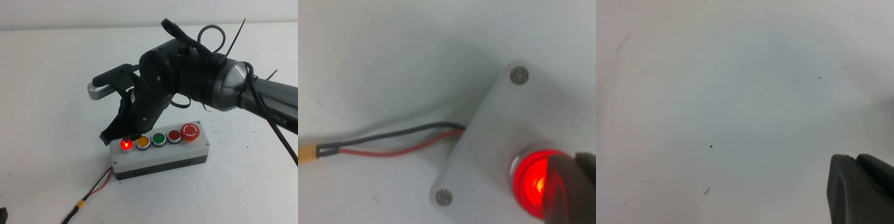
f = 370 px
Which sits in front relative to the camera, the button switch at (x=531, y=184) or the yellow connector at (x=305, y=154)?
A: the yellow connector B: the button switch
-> B: the button switch
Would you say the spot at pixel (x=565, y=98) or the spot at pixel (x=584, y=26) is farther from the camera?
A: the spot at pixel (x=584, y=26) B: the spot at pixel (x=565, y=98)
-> A: the spot at pixel (x=584, y=26)
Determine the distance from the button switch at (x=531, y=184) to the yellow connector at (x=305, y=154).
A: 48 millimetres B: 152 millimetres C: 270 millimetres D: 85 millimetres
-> B: 152 millimetres
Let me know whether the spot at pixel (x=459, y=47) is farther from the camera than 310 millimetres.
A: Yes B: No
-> B: No
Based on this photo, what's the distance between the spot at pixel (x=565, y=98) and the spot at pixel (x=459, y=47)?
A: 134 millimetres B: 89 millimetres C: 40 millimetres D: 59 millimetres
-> B: 89 millimetres
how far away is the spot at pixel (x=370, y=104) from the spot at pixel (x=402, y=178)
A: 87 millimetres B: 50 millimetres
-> B: 50 millimetres
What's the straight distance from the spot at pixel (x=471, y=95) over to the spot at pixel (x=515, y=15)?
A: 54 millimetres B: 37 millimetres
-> A: 54 millimetres
